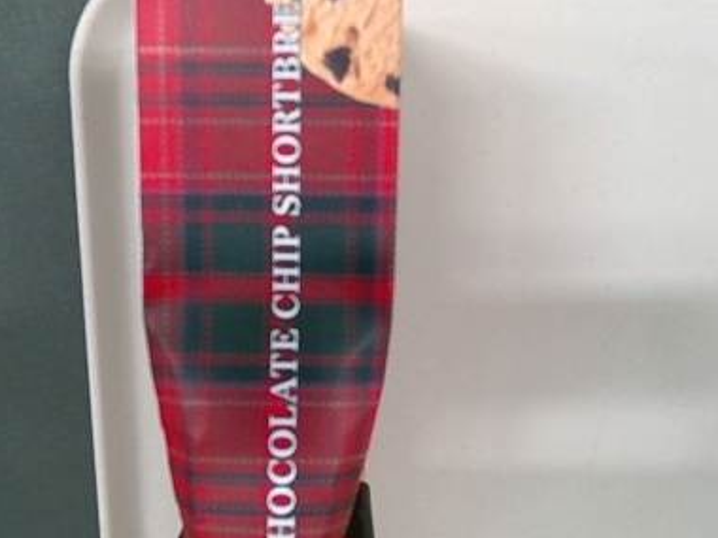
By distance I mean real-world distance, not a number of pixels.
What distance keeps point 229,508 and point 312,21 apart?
74 mm

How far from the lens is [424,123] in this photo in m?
0.202

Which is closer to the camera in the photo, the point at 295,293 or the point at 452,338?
the point at 295,293

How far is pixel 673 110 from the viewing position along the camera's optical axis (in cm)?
20.6

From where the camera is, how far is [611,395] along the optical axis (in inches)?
8.64

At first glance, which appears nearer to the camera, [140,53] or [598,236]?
[140,53]

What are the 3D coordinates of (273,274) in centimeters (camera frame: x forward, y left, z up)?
(10.9, 1.3, -0.1)

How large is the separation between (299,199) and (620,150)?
0.430ft

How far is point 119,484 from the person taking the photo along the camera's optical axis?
0.212m

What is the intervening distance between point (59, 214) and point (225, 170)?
0.116 metres

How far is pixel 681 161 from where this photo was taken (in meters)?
0.209

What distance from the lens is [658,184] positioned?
0.210 metres

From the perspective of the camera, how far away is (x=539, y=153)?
0.206 metres

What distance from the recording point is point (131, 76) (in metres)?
0.196

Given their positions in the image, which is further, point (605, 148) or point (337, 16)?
point (605, 148)

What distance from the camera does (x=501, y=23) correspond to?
199 mm

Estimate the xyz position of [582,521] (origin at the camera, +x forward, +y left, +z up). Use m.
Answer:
(0.225, -0.068, -0.077)

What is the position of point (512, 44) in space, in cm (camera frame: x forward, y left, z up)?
(20.0, -4.1, 6.1)

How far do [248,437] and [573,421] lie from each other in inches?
5.39

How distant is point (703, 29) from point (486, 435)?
12.9 cm

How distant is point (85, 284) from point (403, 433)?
101 millimetres
